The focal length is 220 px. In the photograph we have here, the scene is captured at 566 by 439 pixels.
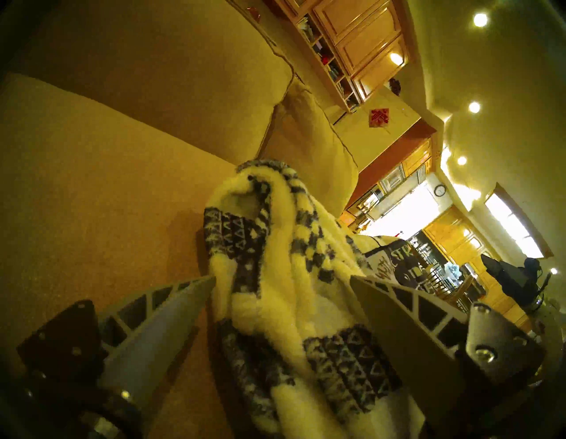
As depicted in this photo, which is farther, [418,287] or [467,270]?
[467,270]

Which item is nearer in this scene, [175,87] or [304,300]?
[304,300]

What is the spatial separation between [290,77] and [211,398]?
23.56 inches

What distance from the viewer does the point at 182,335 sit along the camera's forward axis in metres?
0.084

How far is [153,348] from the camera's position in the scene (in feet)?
0.216

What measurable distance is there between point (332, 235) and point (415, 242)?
6087mm

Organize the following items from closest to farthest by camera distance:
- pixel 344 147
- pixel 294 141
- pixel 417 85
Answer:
pixel 294 141
pixel 344 147
pixel 417 85

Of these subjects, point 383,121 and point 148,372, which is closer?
point 148,372

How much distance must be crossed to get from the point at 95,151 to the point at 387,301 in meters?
0.229

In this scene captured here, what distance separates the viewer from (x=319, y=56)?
1801mm

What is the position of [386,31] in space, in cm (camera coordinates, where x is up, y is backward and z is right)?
(189.5, -179.3, 105.1)

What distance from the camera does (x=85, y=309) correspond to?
0.056 metres

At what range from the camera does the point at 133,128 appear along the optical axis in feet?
0.766

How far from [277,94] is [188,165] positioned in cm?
33.5

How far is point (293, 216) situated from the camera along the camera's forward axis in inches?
6.17

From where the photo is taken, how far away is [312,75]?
7.144ft

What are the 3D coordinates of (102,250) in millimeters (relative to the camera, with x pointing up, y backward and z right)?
(-17, -107, -102)

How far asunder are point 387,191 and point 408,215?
4.942ft

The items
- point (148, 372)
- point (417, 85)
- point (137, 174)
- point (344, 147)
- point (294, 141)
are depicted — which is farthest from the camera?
point (417, 85)

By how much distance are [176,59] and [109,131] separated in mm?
169

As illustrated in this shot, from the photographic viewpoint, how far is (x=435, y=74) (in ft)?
7.778

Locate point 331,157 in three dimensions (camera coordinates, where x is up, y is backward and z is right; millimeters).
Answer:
(212, -718, 166)

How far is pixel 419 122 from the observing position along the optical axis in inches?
130.41
